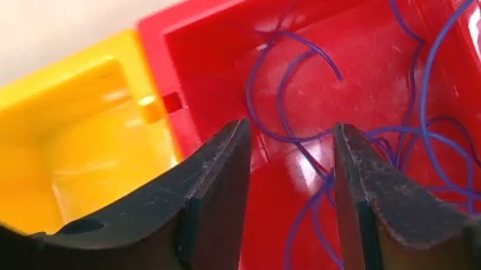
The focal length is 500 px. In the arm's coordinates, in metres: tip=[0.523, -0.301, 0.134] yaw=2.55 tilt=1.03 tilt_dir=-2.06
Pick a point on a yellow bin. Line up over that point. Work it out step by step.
Yellow bin: pixel (50, 146)
Spot straight below the gripper: (334, 135)
Offset right in the image ≈ -0.159 m
Offset up in the image ≈ -0.004 m
Image right, in the arm's axes = (cos(yaw), sin(yaw)) = (cos(2.55), sin(2.55)) = (-0.830, 0.558)
Image up, in the arm's axes = (-sin(yaw), cos(yaw)) = (-0.558, -0.830)
Move = offset right * image right + offset up * image up = -0.159 * (-0.830, 0.558) + (-0.004) * (-0.558, -0.830) = (0.134, -0.085) m
Goal = tip + move = (0.523, -0.301) + (0.134, -0.085) = (0.657, -0.386) m
Length of the move = sqrt(0.134^2 + (-0.085)^2) = 0.159 m
Already lined up (within 0.02 m)? 0.159 >= 0.02, so no
